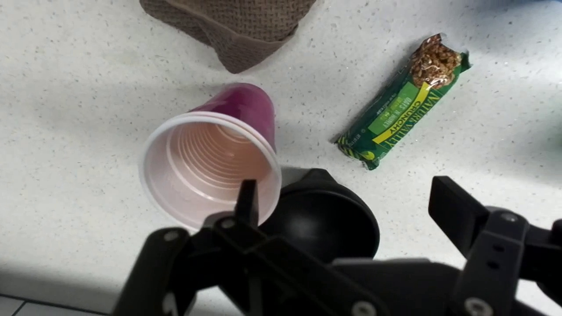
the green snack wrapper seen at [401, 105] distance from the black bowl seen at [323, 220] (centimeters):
14
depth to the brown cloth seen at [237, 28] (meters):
0.24
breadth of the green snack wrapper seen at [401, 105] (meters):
0.04
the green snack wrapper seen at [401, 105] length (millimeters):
127
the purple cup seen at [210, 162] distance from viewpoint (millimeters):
255
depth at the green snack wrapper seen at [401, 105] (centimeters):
27
